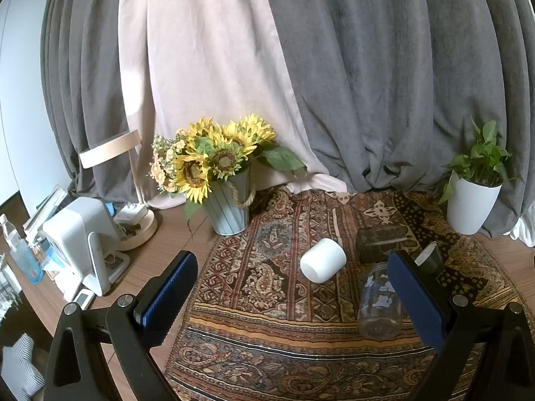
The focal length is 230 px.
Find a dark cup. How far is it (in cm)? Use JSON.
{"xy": [430, 257], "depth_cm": 34.9}
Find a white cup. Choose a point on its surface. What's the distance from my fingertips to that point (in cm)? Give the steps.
Where the fingertips would meet: pixel (292, 245), depth ~ 13.1 cm
White cup: pixel (323, 265), depth ~ 38.4 cm
Forward = object depth - fingertip depth = 38.4 - 13.1 = 25.3 cm
Right of the fingertips ~ 5.4 cm
Down from the fingertips ~ 10.5 cm
Straight-line distance = sqrt(forward**2 + right**2 + down**2) = sqrt(25.3**2 + 5.4**2 + 10.5**2) = 27.9 cm
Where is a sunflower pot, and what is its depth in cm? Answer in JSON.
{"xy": [225, 207], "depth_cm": 50.1}
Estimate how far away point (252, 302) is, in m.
0.368
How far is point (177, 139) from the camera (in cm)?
41.7
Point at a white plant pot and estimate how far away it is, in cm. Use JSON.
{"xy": [471, 203], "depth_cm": 40.7}
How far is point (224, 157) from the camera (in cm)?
41.3
